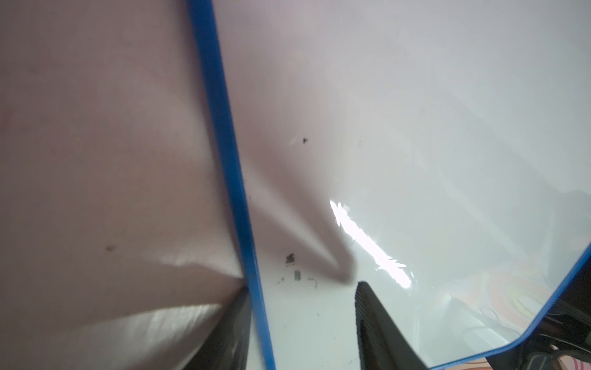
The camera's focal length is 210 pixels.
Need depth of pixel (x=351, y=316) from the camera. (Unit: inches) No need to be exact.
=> 5 in
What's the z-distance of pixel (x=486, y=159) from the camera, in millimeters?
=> 79 mm
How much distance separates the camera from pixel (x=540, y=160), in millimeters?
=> 91 mm
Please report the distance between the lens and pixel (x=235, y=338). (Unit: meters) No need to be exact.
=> 0.07 m
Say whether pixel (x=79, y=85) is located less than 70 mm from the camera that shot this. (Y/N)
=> Y
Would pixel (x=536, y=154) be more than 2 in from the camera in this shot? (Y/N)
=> Y
